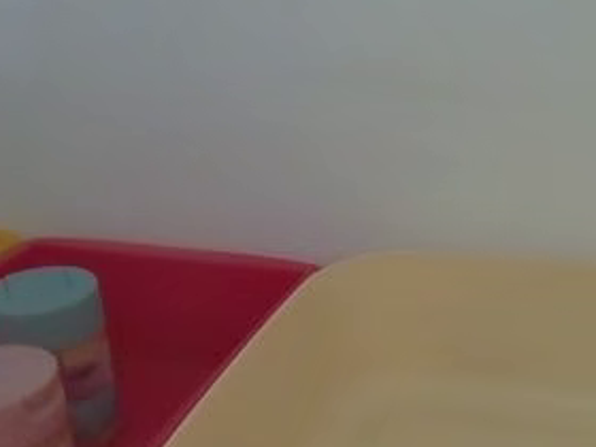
In this picture, how far from the camera is the cream tub seen at 588,365? [cm]
40.6

Pixel 584,32 and the cream tub seen at 588,365: distance? [cm]
16.3

Pixel 520,260 — depth? [cm]
40.3

So how far is pixel 565,15 from pixel 584,213? [cm]
9.5

What's the z-distance of pixel 450,294 from the camera? [cm]
41.7

What's farther from the viewpoint: pixel 584,32 or pixel 279,22?
pixel 279,22

I'd like the distance from the camera to pixel 565,15. [cm]
37.1

How far into the scene is pixel 450,414, counting from the camera? [cm]
40.8

